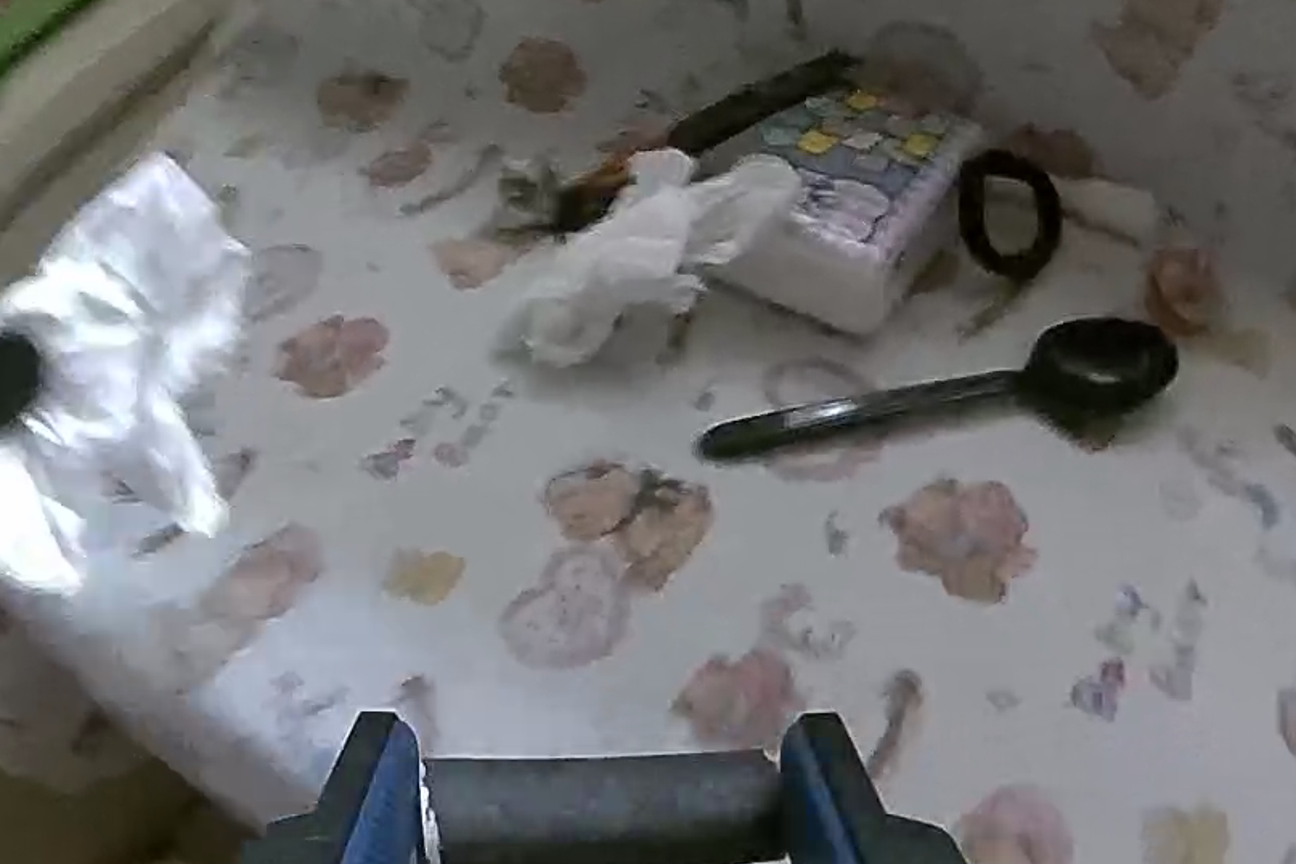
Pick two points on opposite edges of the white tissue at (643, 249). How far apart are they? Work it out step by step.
True span ≈ 6.3 cm
Endpoints: (534, 359), (718, 175)
Apparent span = √((718 − 534)² + (359 − 175)²) = 260 px
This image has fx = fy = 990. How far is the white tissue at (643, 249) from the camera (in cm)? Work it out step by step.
Distance from the camera = focal length × true span ÷ apparent span = 990 × 6.3 ÷ 260 = 24.0 cm
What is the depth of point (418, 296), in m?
0.270
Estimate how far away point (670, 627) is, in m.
0.199
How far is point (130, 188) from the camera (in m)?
0.168
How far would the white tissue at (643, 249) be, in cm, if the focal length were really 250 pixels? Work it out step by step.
Distance from the camera = focal length × true span ÷ apparent span = 250 × 6.3 ÷ 260 = 6.1 cm
